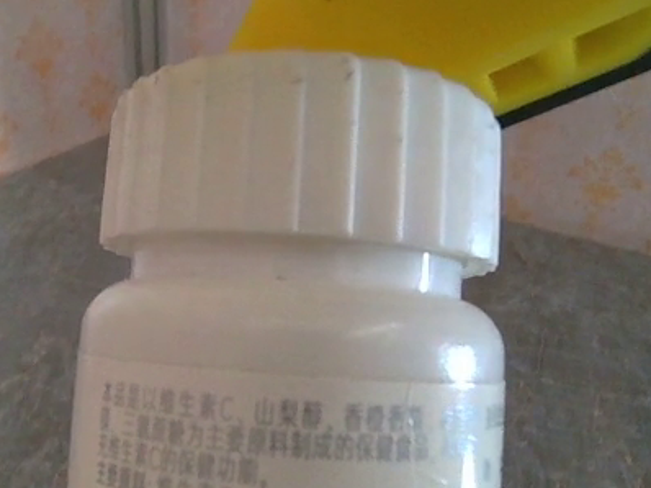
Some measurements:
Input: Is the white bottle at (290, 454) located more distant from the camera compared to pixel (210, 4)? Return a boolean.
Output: false
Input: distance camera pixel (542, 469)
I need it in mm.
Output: The camera is 319 millimetres from pixel (542, 469).
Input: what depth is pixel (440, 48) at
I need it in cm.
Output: 8.5 centimetres, roughly.
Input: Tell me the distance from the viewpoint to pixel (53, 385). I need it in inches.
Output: The camera is 13.0 inches from pixel (53, 385).
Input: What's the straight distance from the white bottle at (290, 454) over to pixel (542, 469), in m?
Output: Roughly 0.307 metres in a straight line.
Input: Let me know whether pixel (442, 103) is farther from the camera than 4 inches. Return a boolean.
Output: false
